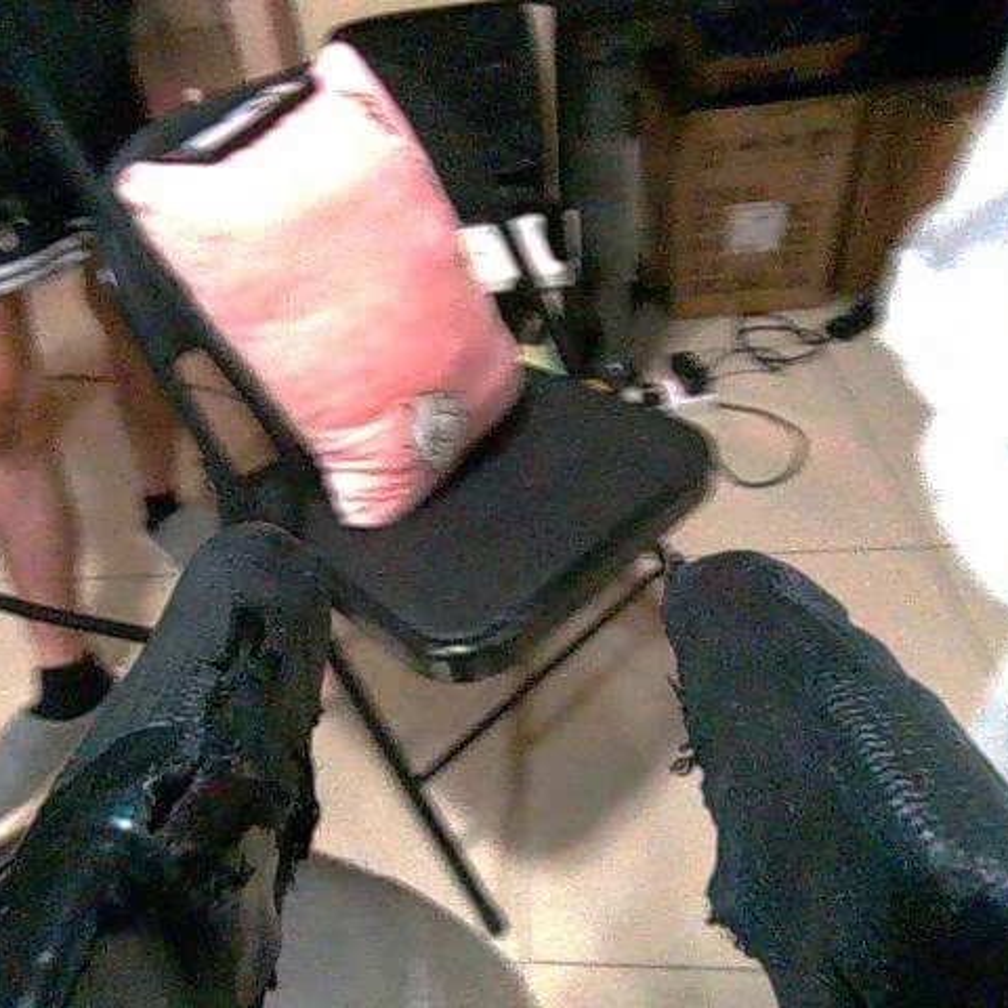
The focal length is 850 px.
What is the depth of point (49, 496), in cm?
111.8
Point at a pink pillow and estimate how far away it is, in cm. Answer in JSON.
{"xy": [313, 242], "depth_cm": 68.9}
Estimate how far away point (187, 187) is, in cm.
67.4
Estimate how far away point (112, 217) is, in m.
0.69
